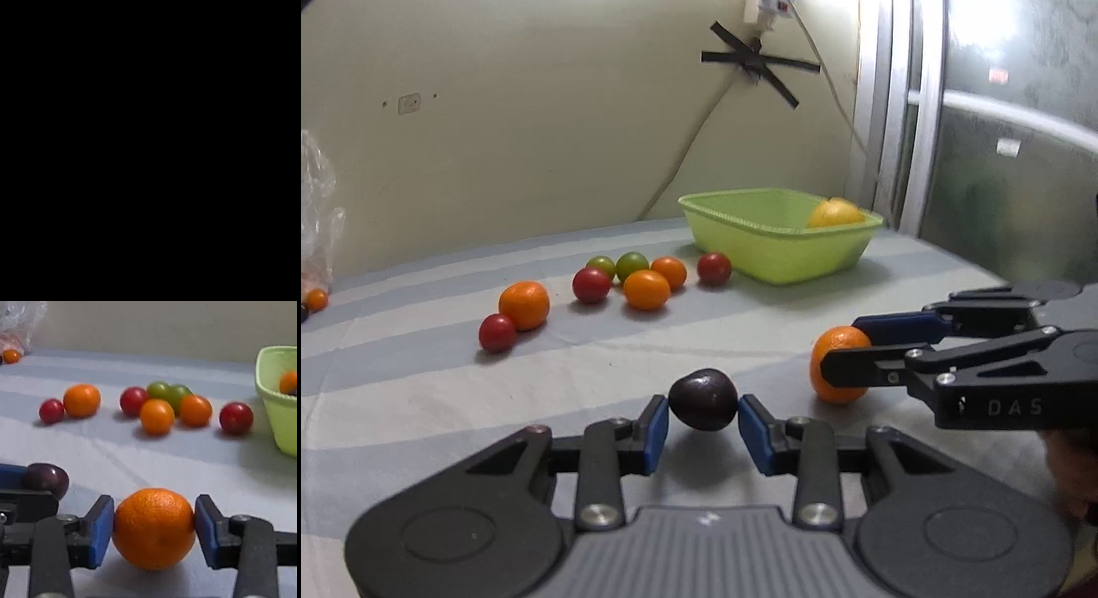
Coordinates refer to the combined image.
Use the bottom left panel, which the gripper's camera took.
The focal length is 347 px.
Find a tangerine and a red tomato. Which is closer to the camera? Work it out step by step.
Tangerine: at (81, 400), depth ~ 34.4 cm
Red tomato: at (236, 417), depth ~ 28.7 cm
Comparison: 28.7 < 34.4
Answer: red tomato
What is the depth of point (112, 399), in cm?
39.3
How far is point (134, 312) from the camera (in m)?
0.59
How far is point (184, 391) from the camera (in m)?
0.34
